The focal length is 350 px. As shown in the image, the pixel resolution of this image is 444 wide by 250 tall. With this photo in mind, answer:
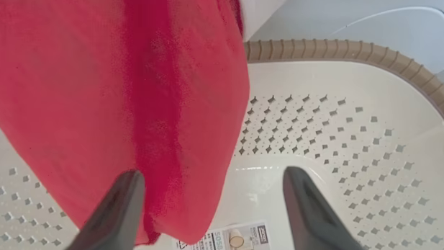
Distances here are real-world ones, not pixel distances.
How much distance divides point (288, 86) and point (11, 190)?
0.176 m

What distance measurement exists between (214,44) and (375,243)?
22.8cm

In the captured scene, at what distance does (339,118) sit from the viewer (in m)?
0.248

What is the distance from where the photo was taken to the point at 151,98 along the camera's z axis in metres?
0.124

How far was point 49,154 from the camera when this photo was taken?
13.6 centimetres

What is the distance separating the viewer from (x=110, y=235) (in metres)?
0.076

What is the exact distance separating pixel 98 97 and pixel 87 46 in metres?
0.020

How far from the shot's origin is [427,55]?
28.7cm

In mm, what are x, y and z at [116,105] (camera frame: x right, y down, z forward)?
(-38, -7, 125)

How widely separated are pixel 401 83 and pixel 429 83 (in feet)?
0.047

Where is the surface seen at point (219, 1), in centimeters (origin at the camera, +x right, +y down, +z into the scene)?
(-0.1, -3.7, 10.5)

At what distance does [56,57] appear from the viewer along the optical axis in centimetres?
10.9

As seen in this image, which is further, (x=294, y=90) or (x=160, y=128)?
(x=294, y=90)

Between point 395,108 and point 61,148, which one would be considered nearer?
point 61,148

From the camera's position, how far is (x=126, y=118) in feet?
0.427

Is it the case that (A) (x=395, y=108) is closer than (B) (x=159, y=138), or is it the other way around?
(B) (x=159, y=138)

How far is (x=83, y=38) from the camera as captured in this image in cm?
10.6
